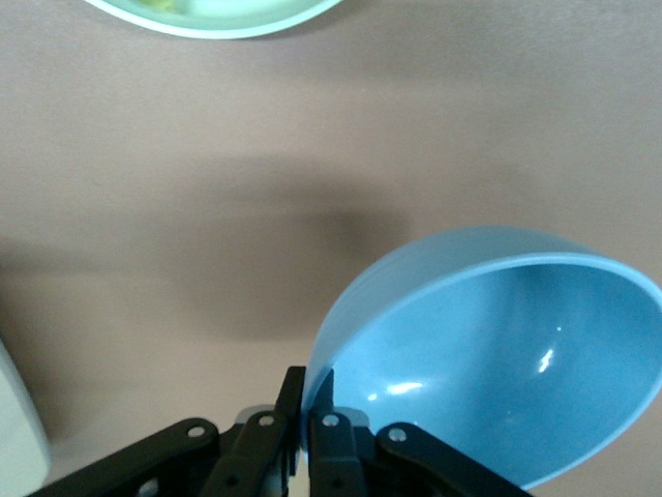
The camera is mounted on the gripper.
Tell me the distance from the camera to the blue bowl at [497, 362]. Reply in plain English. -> 190 mm, roughly.
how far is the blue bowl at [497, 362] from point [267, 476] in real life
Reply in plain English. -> Around 136 mm.
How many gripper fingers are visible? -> Two
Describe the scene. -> A black gripper holds a glossy blue bowl by its rim, tilted so that its inside is visible, above a plain beige surface. Part of a pale green dish shows at the top edge, and a whitish rounded object is cut off at the left. Soft shadows fall across the surface.
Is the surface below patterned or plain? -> Plain, with soft shadows
